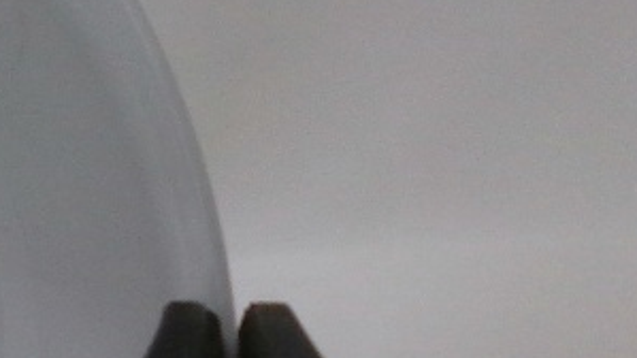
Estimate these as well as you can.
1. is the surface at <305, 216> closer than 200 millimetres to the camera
No.
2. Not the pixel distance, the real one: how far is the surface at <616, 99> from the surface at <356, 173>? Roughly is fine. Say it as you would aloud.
Seventy-three millimetres.
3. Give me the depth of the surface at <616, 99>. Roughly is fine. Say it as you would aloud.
Two hundred seventy-eight millimetres.
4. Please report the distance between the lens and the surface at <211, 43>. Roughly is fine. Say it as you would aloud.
Two hundred eighty-nine millimetres.
